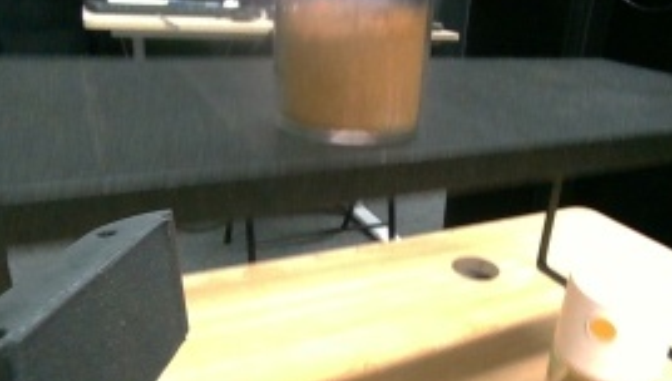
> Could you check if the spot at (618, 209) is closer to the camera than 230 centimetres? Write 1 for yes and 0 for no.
1
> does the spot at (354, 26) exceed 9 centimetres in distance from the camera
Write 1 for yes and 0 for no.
1
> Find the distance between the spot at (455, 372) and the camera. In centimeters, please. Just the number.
30.9
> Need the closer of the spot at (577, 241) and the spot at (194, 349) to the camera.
spot at (194, 349)
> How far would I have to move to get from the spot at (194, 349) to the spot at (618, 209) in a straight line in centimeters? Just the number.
121.4
